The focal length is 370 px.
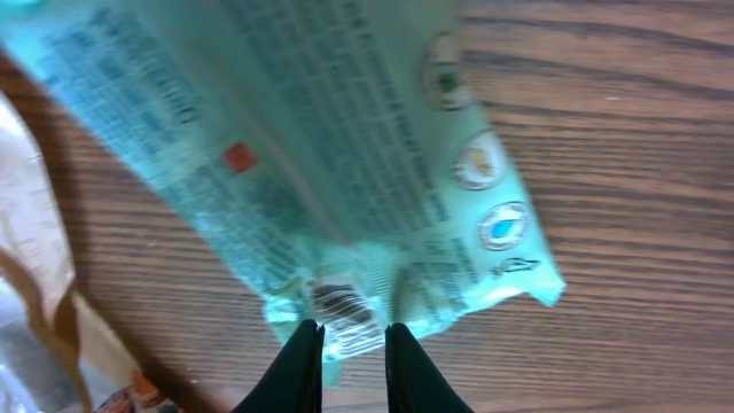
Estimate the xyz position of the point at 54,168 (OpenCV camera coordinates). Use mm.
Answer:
(-86, -10, 103)

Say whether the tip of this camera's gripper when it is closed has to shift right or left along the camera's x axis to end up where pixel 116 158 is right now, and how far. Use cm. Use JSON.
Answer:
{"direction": "left", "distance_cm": 6.8}

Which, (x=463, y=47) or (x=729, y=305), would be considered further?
(x=729, y=305)

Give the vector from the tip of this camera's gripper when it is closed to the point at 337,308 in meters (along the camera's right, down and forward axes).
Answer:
(-0.007, -0.007, 0.005)

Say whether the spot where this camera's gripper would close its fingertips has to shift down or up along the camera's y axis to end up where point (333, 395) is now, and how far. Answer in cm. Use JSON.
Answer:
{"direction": "down", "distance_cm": 4.0}

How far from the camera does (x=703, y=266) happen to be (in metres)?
0.115

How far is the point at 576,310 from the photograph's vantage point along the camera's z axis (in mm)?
123

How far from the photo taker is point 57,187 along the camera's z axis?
0.345ft

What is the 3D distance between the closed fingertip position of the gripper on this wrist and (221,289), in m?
0.054

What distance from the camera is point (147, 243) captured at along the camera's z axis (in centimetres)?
11.3

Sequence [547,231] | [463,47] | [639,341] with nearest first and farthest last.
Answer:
[463,47] → [547,231] → [639,341]

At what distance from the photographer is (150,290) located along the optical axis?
122 millimetres

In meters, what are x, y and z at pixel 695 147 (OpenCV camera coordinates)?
(0.088, -0.015, 0.097)

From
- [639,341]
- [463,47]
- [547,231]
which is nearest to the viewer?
[463,47]

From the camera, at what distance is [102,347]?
121mm

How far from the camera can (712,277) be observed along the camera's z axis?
0.116 metres

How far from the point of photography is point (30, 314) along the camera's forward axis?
103 mm

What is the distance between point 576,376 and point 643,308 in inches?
1.44

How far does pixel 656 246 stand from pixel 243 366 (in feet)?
0.473

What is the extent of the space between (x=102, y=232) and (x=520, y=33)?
5.02 inches

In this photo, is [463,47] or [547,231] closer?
[463,47]

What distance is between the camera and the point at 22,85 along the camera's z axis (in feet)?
0.303

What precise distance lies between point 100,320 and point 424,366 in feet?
0.381

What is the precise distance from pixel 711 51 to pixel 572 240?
0.056 m

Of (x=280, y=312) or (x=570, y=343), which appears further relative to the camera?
(x=570, y=343)

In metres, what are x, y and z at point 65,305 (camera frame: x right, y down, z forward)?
(-0.092, 0.031, 0.113)
